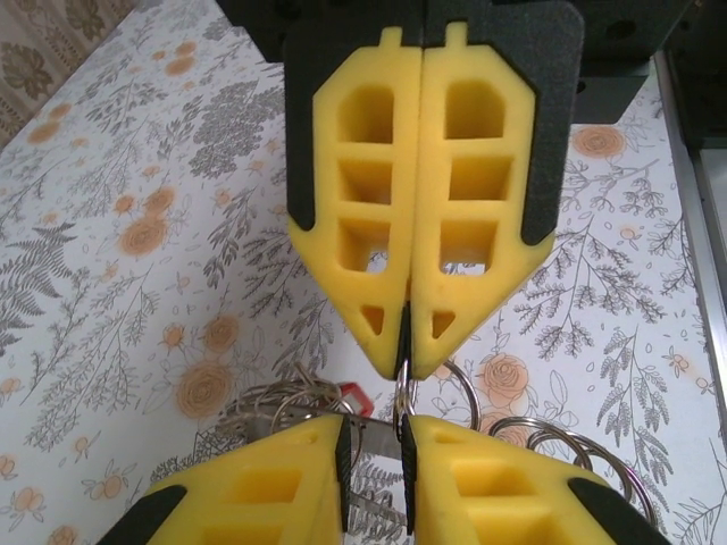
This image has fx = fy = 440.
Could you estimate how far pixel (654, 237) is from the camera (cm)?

around 30.3 centimetres

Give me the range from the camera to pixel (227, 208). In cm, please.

around 39.8 centimetres

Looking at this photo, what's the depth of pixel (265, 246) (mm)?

around 363 millimetres

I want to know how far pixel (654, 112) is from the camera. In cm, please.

around 36.7 centimetres

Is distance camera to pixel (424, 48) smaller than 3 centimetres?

nope

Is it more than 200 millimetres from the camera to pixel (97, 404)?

yep

